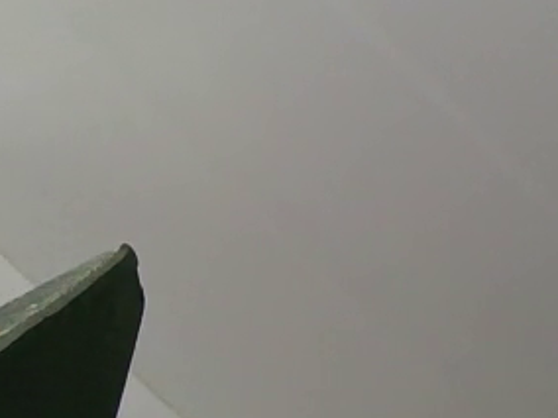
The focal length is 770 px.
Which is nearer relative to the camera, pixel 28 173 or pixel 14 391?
pixel 14 391

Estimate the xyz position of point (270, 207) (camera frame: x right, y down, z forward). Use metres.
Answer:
(-0.006, -0.002, 0.698)

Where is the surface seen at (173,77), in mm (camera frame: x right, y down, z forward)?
(-91, -116, 690)

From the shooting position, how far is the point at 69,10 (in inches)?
27.37

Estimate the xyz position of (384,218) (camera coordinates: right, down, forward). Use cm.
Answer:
(9.4, 0.8, 68.2)

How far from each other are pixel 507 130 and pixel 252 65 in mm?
229

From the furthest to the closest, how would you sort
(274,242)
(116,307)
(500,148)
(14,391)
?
(274,242) → (500,148) → (116,307) → (14,391)

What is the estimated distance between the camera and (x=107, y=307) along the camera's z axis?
0.452ft

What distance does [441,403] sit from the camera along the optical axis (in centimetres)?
70.7

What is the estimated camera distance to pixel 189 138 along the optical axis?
2.290ft

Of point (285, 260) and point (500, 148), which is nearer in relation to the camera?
point (500, 148)

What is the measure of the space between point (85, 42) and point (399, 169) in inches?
11.79

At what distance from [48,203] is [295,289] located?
9.46 inches

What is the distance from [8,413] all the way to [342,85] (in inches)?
22.94

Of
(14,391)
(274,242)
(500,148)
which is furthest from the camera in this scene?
(274,242)

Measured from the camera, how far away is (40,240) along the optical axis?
2.440ft

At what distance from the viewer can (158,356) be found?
2.443 feet

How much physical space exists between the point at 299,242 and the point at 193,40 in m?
0.201

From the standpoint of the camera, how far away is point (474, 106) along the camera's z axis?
2.120ft

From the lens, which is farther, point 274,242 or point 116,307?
point 274,242

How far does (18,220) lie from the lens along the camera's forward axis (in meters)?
0.744

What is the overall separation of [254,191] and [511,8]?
27.4 centimetres

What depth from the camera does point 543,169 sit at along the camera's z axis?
2.118ft
